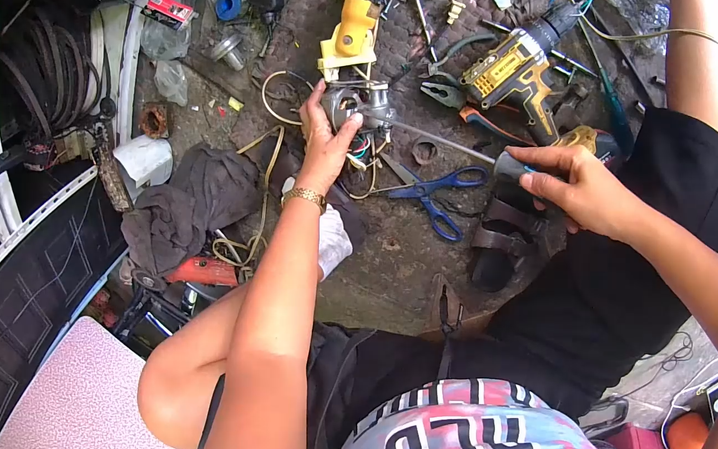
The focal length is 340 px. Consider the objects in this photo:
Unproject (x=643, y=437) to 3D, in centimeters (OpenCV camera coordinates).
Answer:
(102.0, 77.8, 72.7)

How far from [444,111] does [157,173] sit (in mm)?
584

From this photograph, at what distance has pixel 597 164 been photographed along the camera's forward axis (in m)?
0.24

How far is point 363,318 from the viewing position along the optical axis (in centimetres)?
80.6

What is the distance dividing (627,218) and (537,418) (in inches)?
6.89

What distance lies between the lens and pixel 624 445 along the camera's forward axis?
0.72m

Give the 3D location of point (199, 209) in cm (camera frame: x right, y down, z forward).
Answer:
(-31.8, -3.1, 63.2)

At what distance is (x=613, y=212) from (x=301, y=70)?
1.554 feet

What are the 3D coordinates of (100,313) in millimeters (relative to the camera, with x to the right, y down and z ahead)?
(-1439, 473, 1448)

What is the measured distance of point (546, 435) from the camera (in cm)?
18.8

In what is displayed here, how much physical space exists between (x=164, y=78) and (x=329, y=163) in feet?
1.41

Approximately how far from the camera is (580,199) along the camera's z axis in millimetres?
243

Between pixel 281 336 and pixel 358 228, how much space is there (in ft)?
1.02

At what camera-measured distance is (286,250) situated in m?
0.37

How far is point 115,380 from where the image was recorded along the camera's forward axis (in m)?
0.58

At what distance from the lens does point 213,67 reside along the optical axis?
54.0 cm

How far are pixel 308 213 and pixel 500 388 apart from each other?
29.1 centimetres

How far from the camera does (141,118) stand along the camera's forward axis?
2.043ft
